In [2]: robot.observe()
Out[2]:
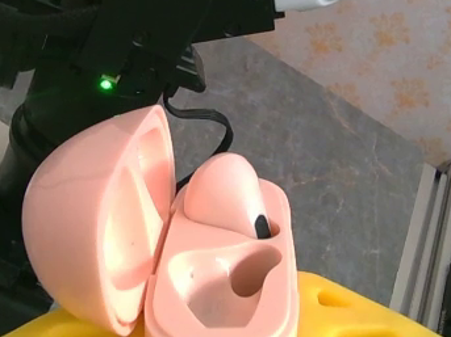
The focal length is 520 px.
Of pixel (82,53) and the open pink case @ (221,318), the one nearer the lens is the open pink case @ (221,318).
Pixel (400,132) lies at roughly 753 mm from the camera.
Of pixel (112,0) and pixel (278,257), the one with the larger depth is pixel (112,0).
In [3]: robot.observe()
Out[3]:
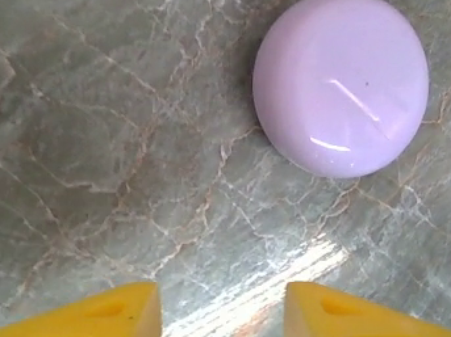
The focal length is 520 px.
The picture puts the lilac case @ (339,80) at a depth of 127 mm.
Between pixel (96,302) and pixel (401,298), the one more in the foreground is pixel (96,302).
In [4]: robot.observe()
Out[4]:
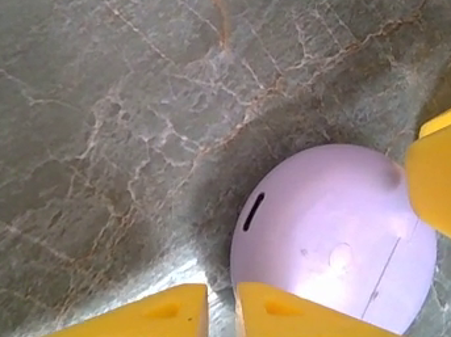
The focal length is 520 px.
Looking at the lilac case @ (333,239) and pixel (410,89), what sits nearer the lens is the lilac case @ (333,239).
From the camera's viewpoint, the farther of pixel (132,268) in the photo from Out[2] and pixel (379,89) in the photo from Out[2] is pixel (379,89) in the photo from Out[2].
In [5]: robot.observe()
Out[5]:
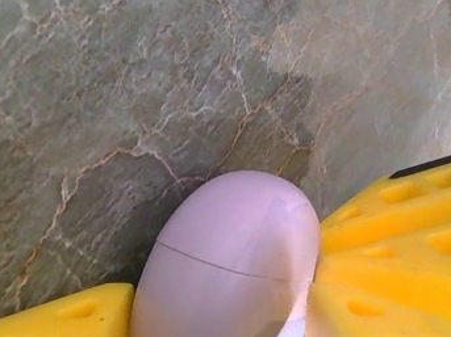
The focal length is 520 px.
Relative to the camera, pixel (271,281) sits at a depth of 92 mm.
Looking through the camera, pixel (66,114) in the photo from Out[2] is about 217 mm away.
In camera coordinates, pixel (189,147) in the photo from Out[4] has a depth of 111 mm.
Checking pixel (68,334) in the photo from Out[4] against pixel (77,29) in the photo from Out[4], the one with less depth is pixel (68,334) in the photo from Out[4].
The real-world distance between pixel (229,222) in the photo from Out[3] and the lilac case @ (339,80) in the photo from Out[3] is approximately 48 mm.
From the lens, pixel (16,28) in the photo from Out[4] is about 91 mm away.
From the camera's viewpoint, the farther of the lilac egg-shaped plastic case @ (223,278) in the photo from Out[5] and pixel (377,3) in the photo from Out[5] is pixel (377,3) in the photo from Out[5].
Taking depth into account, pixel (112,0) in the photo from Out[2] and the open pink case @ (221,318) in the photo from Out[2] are 119 mm apart.
